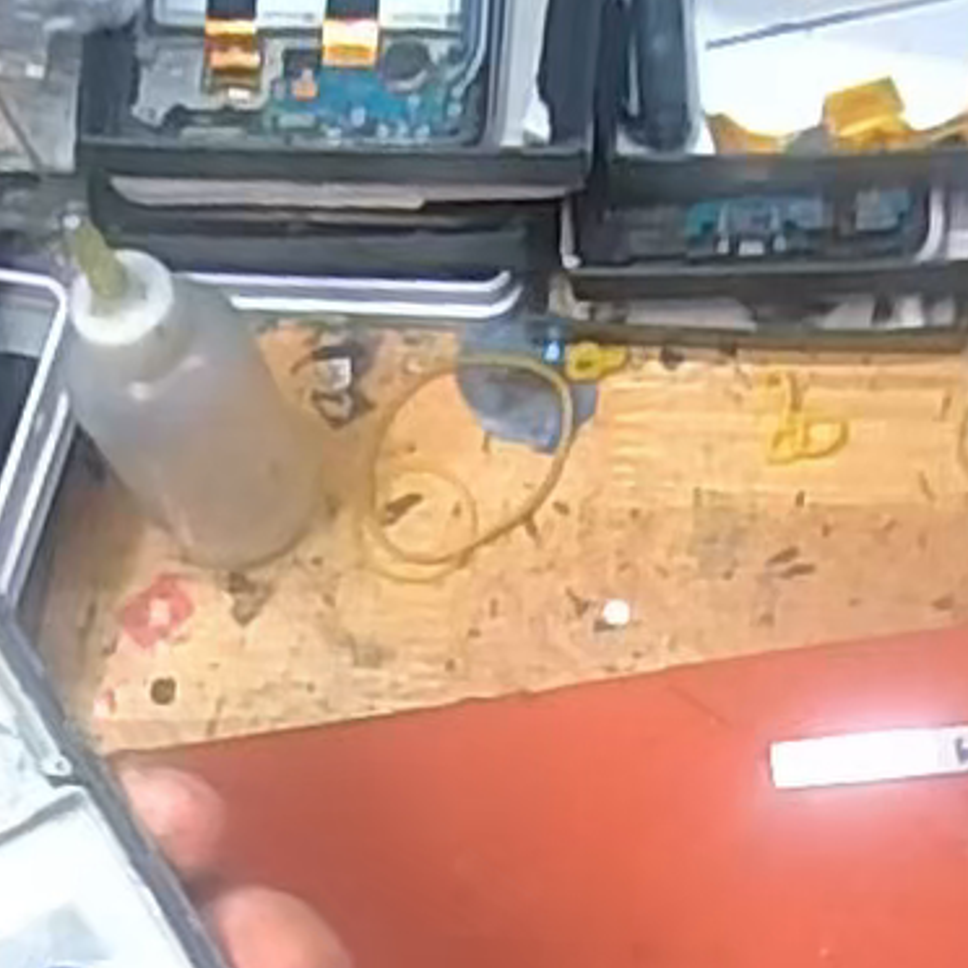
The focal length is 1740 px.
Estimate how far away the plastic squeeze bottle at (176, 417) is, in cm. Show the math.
Edge pixels: (71, 224), (293, 547)
Physical size: about 7.6 cm
Size in pixels = sqrt((293 - 71)^2 + (547 - 224)^2) = 392 px
Depth = focal length * physical size / size in pixels = 1740 * 7.6 / 392 = 33.7 cm
